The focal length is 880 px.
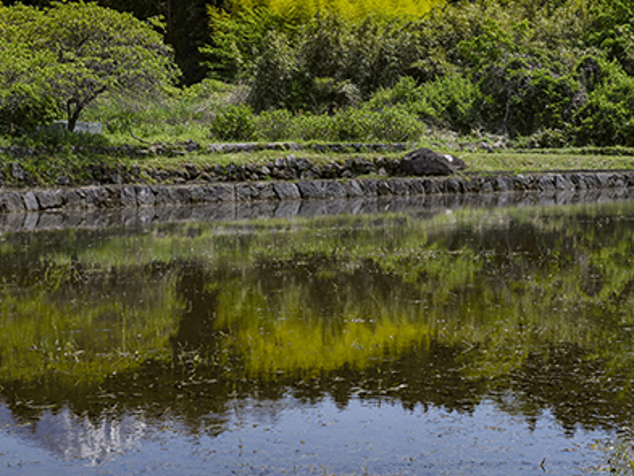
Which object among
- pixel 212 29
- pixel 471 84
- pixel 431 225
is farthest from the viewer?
pixel 212 29

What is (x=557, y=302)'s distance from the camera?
272 inches

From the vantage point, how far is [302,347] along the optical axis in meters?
5.59

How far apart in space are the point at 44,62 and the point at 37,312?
11735mm

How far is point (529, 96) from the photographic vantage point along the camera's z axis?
2554 cm

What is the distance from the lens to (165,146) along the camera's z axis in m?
18.0

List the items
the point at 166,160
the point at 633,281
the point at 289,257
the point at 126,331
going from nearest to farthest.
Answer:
1. the point at 126,331
2. the point at 633,281
3. the point at 289,257
4. the point at 166,160

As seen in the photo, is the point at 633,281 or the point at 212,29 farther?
the point at 212,29

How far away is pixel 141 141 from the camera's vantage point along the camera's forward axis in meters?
18.5

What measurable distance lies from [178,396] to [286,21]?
29.2 metres

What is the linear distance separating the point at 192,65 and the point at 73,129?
927 inches

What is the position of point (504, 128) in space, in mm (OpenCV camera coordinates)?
(5543, -3248, 25650)

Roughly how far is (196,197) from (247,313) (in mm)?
10005

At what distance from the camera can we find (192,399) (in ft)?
14.9

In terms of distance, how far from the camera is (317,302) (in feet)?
23.0

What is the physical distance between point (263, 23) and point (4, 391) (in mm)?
29819

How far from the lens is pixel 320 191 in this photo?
17450 mm

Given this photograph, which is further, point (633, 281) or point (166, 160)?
point (166, 160)

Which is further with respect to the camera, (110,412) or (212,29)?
(212,29)

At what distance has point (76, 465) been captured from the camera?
3647 mm

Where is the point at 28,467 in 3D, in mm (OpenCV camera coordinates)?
(-1153, 914, 3642)

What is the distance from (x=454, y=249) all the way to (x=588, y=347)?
464cm

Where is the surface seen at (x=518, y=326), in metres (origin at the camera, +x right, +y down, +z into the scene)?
(1.40, 0.61, 6.06)
